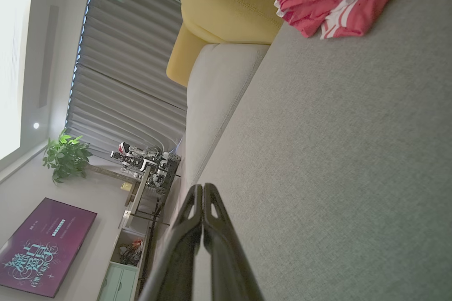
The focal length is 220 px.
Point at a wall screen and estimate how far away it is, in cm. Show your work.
Position in the image: (37, 247)
Opposite edges: (15, 288), (59, 202)
Size in the image = √((59 - 15)² + (288 - 202)²) = 97 px
Physical size ≈ 108.5 cm
Depth = focal length · physical size / size in the image = 220 · 108.5 / 97 = 246.1 cm
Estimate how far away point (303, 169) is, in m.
0.214
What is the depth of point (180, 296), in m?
0.056
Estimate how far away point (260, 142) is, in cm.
30.4
